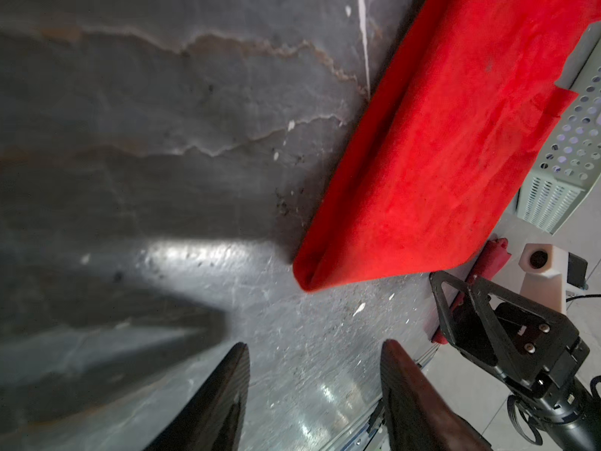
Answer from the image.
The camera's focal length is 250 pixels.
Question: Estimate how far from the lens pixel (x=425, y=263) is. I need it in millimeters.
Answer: 188

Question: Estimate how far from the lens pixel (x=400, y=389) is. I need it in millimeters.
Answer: 72

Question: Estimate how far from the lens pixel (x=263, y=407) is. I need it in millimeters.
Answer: 150

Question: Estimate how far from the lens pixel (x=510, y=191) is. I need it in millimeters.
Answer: 235

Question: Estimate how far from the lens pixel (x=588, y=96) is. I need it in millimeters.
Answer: 332

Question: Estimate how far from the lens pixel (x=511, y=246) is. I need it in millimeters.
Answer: 622

